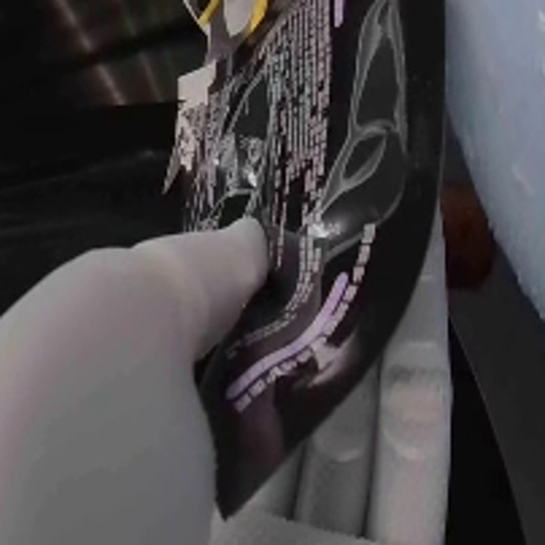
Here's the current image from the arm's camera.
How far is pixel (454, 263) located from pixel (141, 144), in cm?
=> Around 111.2 cm.
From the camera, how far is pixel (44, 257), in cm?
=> Around 92.4 cm.
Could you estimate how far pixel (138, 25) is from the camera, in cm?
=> Around 101.7 cm.
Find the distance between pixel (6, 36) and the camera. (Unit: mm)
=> Around 909 mm.
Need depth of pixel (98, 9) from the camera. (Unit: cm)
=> Around 96.2 cm.
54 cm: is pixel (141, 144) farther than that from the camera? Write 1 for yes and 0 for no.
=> 1
